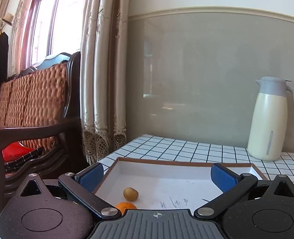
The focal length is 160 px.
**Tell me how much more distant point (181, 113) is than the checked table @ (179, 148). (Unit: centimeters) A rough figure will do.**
10 cm

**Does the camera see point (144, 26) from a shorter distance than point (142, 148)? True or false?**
false

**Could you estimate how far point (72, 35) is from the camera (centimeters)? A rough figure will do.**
107 cm

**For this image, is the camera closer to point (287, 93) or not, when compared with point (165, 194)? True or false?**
false

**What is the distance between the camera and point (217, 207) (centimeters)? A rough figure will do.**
6 cm

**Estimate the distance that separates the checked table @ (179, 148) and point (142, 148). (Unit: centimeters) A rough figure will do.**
13 cm

